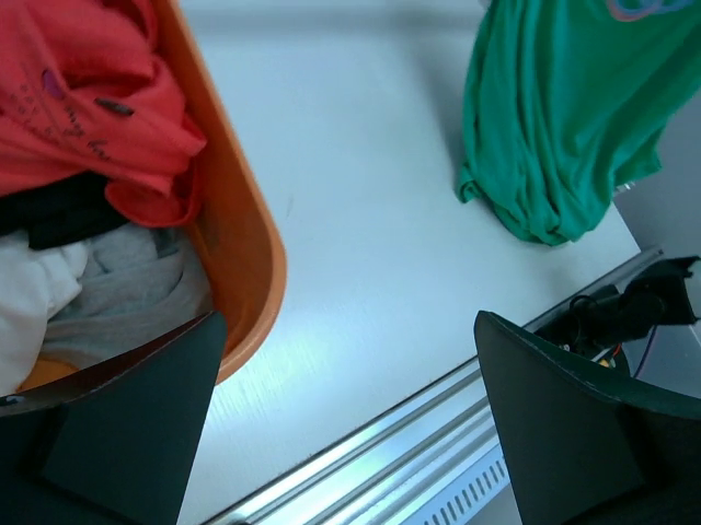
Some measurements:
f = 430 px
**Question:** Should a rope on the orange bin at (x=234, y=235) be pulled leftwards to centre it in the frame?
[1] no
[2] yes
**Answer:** 1

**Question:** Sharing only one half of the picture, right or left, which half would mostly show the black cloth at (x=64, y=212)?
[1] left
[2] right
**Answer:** 1

